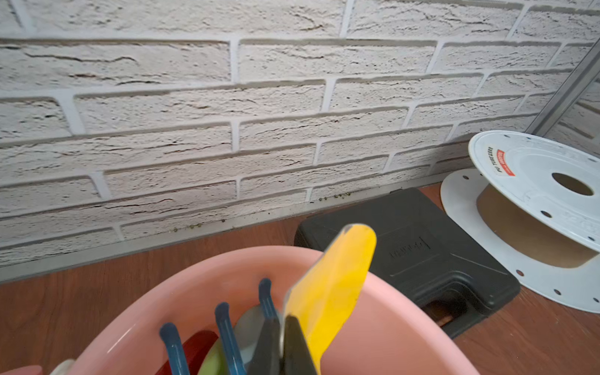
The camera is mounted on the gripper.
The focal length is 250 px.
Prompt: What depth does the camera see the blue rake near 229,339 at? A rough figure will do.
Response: 6 inches

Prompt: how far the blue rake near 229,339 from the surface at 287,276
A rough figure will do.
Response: 2 inches

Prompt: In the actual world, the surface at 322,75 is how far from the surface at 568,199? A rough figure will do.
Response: 16 inches

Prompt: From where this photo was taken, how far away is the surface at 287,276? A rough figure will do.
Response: 7 inches

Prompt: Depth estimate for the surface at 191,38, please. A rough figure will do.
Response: 9 inches

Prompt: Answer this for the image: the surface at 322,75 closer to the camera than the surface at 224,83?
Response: No

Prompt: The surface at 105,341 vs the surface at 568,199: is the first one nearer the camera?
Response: Yes

